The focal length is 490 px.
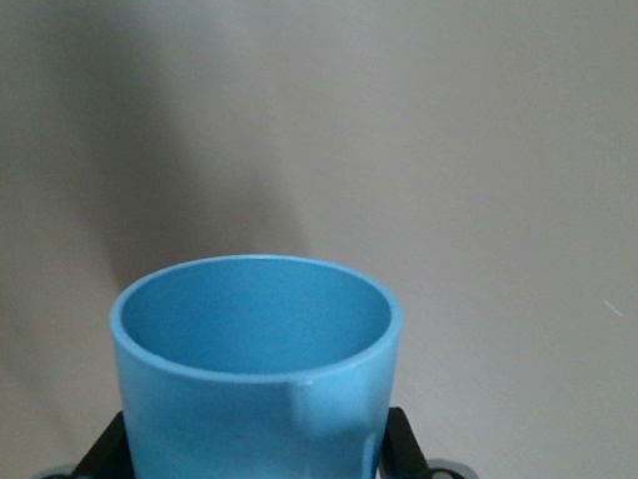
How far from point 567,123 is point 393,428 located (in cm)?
20.3

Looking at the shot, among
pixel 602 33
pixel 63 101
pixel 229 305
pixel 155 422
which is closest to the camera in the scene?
pixel 155 422

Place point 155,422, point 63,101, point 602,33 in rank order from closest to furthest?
point 155,422 < point 63,101 < point 602,33

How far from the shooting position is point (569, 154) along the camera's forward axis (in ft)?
0.868

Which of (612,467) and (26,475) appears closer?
(26,475)

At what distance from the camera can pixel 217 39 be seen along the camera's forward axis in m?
0.241

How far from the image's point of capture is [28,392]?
9.31 inches

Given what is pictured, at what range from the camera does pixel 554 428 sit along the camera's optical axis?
27.1cm

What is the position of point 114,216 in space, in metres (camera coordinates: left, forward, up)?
(0.103, 0.239, 0.011)

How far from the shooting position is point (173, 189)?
0.241 metres

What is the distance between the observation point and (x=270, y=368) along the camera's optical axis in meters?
0.175

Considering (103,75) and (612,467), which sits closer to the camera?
(103,75)

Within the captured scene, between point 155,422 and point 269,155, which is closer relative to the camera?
point 155,422

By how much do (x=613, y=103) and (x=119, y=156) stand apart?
26.0 cm

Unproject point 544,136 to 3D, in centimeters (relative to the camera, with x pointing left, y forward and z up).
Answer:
(-11.9, 26.2, 5.4)

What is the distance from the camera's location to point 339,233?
0.252m

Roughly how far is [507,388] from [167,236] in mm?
199

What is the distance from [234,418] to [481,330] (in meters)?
0.192

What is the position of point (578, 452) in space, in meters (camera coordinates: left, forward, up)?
(-0.145, 0.273, -0.119)

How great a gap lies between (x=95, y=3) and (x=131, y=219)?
108mm

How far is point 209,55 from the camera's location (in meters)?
0.241

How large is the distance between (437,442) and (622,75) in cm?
22.0

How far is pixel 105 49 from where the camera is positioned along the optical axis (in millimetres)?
235
